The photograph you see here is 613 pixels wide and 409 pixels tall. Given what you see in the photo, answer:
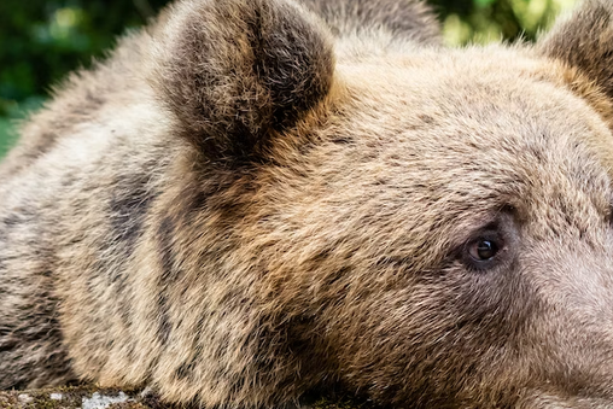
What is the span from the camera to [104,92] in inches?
230

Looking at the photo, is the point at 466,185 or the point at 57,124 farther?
the point at 57,124

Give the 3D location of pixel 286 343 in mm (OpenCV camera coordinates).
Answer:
(-66, 462, 3896)

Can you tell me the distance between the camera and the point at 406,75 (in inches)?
169

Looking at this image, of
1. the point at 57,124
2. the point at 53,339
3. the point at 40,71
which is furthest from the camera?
the point at 40,71

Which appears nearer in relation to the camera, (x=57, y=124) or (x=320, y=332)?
(x=320, y=332)

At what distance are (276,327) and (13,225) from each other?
5.09 feet

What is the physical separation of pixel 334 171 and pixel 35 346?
4.91 feet

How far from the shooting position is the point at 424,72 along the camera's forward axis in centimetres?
431

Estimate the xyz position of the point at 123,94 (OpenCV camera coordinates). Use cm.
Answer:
(-85, -51, 554)

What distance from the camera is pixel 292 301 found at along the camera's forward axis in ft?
12.7

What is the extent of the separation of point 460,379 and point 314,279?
58 cm

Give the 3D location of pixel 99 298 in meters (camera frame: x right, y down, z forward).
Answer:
(-0.78, 0.36, 4.45)

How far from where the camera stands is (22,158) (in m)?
6.01

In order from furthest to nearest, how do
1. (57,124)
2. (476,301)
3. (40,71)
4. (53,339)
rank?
(40,71)
(57,124)
(53,339)
(476,301)

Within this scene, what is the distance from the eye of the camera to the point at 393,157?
3921mm

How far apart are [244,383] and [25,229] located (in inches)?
58.7

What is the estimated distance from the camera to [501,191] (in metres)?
3.77

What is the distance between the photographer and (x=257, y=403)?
3.83m

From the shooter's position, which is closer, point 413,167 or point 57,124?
point 413,167

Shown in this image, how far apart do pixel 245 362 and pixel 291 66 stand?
1.00m

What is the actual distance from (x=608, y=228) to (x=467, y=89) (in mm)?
691

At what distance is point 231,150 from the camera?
4.07 meters
